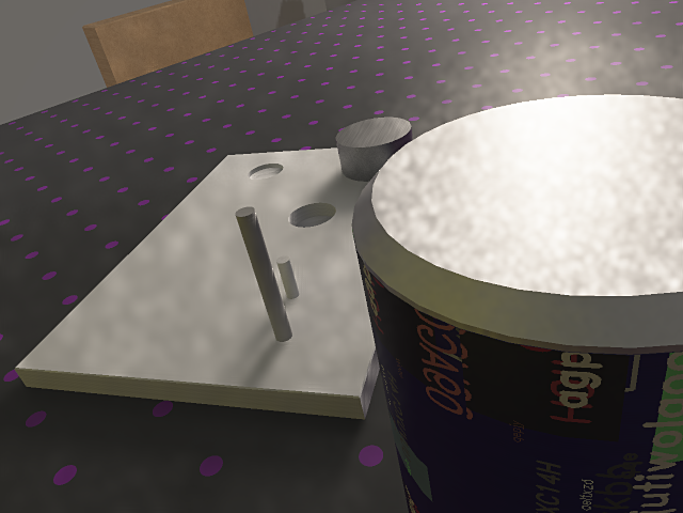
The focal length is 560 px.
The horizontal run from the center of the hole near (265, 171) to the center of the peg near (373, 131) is 7.7 cm.
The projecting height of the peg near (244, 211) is 5.7 cm.
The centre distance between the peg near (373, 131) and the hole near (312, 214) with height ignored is 6.5 cm.
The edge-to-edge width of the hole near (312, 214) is 2.7 cm.
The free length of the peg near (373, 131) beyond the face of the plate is 2.1 cm.
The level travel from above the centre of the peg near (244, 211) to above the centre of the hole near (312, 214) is 9.9 cm.
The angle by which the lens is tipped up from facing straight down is 58°.
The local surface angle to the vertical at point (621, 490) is 0°.
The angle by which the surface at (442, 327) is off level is 89°.
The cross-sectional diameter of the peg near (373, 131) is 4.6 cm.
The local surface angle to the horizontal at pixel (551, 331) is 45°.
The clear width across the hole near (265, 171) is 2.4 cm.
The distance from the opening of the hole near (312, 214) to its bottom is 0.9 cm.
